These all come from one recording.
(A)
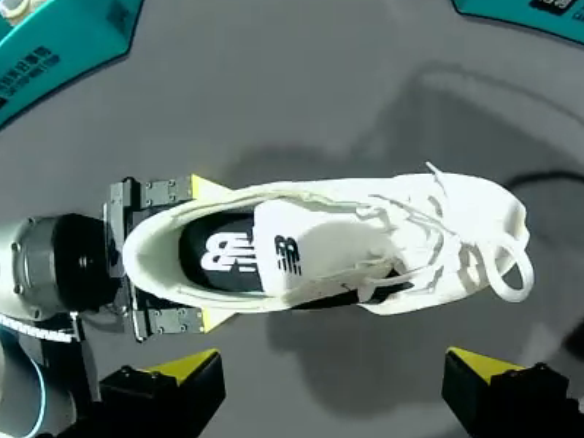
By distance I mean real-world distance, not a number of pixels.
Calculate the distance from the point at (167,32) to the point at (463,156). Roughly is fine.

approximately 361 millimeters

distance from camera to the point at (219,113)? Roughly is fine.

approximately 286 millimeters

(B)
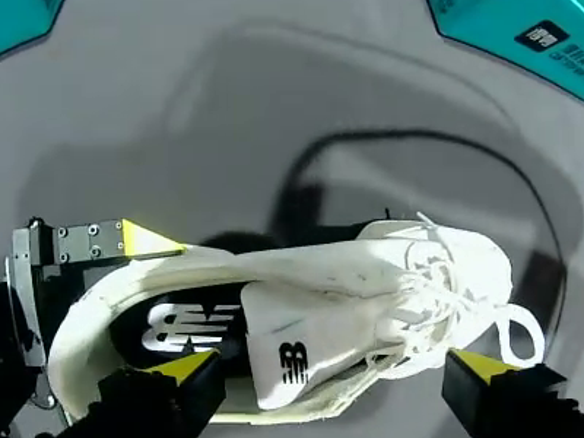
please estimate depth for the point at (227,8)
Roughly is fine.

approximately 223 millimeters

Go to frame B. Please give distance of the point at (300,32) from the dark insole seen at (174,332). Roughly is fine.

approximately 245 millimeters

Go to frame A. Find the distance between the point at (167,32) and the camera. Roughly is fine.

approximately 308 millimeters

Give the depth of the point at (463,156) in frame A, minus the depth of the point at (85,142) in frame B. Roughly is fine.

58 millimeters

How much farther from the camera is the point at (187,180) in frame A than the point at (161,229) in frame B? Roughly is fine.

34 millimeters

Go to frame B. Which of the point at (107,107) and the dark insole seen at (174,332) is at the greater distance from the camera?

the point at (107,107)

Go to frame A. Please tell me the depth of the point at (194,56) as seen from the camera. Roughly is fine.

approximately 298 millimeters

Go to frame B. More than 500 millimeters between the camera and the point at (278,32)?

no

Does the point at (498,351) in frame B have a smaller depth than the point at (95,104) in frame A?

yes

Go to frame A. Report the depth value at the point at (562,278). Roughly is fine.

approximately 226 millimeters

